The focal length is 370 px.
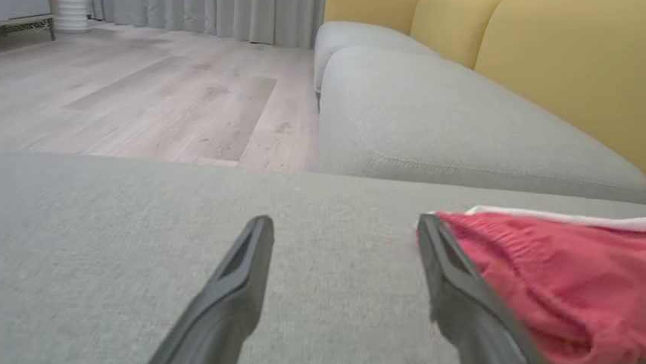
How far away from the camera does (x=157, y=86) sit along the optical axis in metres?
1.882

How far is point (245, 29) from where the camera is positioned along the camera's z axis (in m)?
3.519

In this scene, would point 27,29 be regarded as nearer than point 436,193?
No

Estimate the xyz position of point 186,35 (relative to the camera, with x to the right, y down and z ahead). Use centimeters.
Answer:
(-117.7, -126.9, 329.5)

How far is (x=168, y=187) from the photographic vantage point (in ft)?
1.042

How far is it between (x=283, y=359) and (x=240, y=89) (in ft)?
6.425

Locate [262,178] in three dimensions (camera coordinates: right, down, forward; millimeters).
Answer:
(-57, -3, 352)

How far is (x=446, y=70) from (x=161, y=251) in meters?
1.080

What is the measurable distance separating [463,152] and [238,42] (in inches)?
124.42

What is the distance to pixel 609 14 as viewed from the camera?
0.833m

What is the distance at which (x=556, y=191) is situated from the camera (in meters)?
0.559

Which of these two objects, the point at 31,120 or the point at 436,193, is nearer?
the point at 436,193

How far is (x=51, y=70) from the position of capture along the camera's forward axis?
1888 mm

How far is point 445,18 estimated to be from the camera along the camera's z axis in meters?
1.933

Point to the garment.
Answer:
[623,287]

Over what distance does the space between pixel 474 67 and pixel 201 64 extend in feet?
5.565

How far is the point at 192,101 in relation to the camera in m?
1.717

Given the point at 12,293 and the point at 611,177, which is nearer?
the point at 12,293
